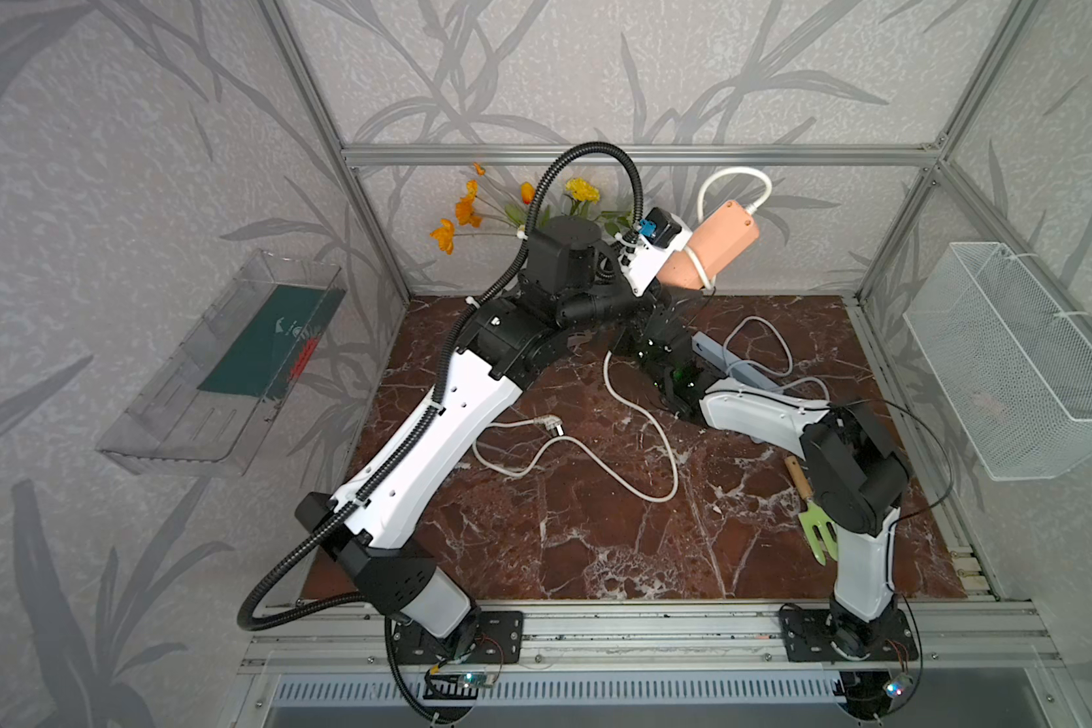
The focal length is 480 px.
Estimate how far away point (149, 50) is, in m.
0.590
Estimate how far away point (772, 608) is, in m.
0.801
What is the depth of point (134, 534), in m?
0.579
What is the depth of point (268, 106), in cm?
79.2
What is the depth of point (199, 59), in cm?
66.0
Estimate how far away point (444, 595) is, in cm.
58.2
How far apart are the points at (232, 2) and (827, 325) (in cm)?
126.6
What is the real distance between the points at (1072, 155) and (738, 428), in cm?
65.1
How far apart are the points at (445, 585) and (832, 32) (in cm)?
102.8
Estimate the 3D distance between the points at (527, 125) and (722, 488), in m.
0.791
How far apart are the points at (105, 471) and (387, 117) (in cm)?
69.7
